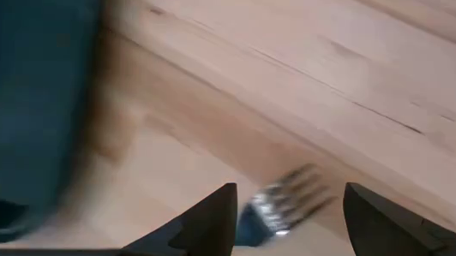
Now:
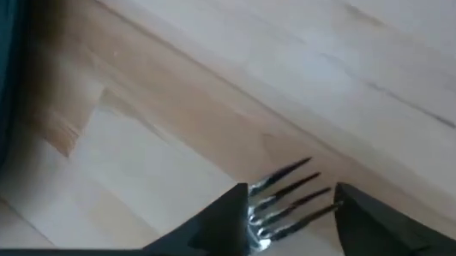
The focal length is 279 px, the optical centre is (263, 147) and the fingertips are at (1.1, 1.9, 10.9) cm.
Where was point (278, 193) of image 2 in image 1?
[288, 191]
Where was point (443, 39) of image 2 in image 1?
[409, 66]
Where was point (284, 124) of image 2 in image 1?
[291, 137]
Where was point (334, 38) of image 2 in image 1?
[325, 69]
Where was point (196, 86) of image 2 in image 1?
[220, 108]
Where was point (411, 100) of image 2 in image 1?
[387, 114]
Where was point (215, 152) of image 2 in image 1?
[236, 160]
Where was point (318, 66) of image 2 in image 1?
[314, 90]
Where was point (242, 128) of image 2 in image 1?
[257, 141]
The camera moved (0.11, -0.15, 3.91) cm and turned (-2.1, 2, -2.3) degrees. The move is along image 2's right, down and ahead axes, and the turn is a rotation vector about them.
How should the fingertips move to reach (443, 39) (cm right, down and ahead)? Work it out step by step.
Same point in image 1: (409, 66)
Lens distortion: small
Without the rotation = (409, 66) rotated by (2.1, -2, 2.3) degrees = (402, 62)
Parallax in x = 402 - 443 = -41 px
Pixels from centre = 402 - 263 = 139 px
Depth = (focal length * move right - pixels from centre * move ahead) / parallax = (279 * 0.11 - 139 * 3.91) / (-41) = (30.69 - 543.49) / (-41) = -512.8 / (-41) = 12.5 cm
Right of the camera = (x - centre x) * depth / focal length = (443 - 263) * 12.5 / 279 = 8.1 cm
Down from the camera = (y - centre y) * depth / focal length = (39 - 147) * 12.5 / 279 = -4.8 cm
From the fingertips = (right, down, depth) - fingertips = (8.1, -4.8, 12.5) - (1.1, 1.9, 10.9) = (7.0, -6.7, 1.6) cm
Between the fingers? no
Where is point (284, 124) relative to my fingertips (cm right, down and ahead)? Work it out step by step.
Same point in image 1: (291, 137)
Lens distortion: small
Without the rotation = (291, 137) rotated by (2.1, -2, 2.3) degrees = (282, 128)
Parallax in y = 128 - 124 = 4 px, too small to triangulate
Estimated depth ≈ 13.7 cm
Right of the camera = (x - centre x) * depth / focal length = (284 - 263) * 13.7 / 279 = 1.0 cm
Down from the camera = (y - centre y) * depth / focal length = (124 - 147) * 13.7 / 279 = -1.1 cm
From the fingertips = (right, down, depth) - fingertips = (1.0, -1.1, 13.7) - (1.1, 1.9, 10.9) = (-0.1, -3.0, 2.8) cm
Between the fingers? no
